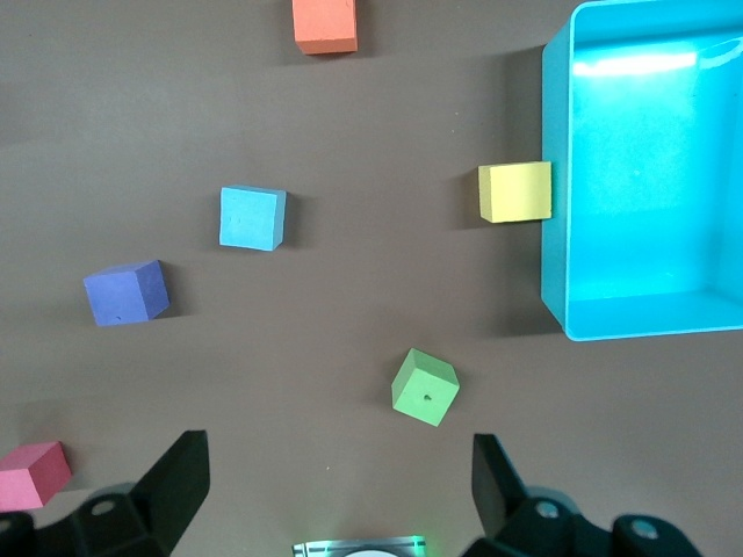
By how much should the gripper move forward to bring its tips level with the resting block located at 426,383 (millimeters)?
359mm in the pointing direction.
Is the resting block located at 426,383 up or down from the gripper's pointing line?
The gripper should go down.
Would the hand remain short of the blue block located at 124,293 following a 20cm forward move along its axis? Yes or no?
Yes.
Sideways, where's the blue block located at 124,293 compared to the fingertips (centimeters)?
About 26.9cm left, I think.
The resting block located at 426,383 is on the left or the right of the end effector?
Right!
